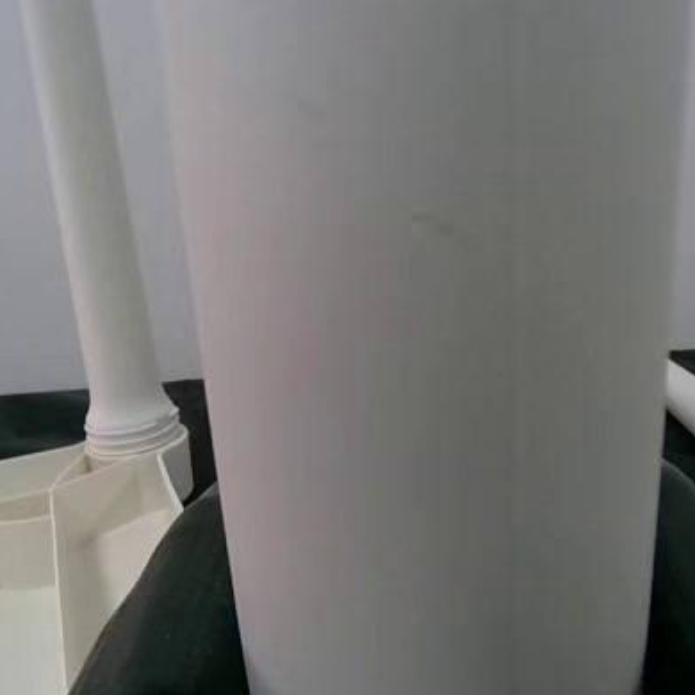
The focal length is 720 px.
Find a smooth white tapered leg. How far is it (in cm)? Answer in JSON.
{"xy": [428, 182], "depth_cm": 5.5}
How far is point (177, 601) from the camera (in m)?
0.06
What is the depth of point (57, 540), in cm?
32.6
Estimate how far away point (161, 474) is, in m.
0.39
